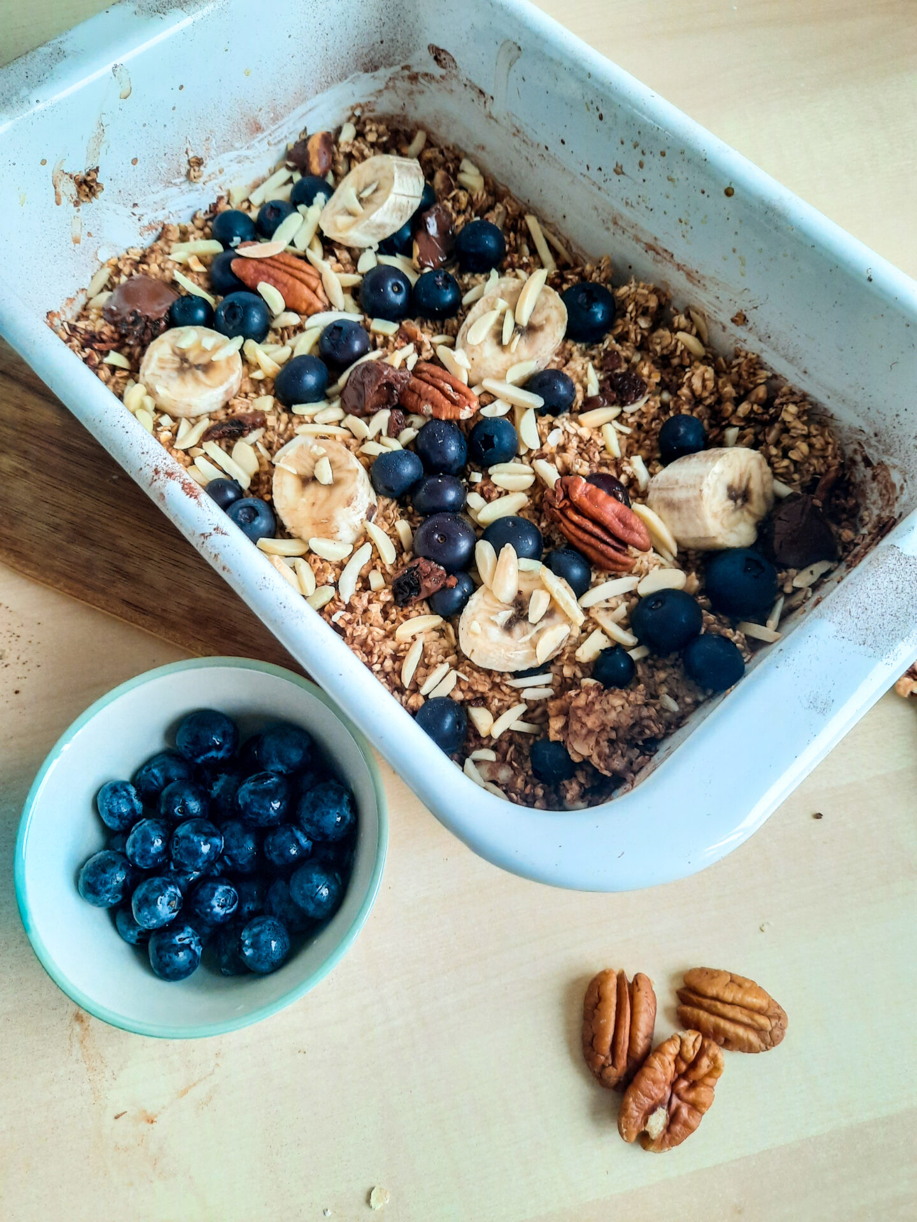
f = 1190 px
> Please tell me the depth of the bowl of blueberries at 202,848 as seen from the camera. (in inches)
Around 12.0 inches
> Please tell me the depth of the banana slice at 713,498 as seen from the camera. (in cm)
Around 30.9 centimeters
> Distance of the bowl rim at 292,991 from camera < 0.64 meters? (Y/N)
Y
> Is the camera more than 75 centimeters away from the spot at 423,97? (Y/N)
N
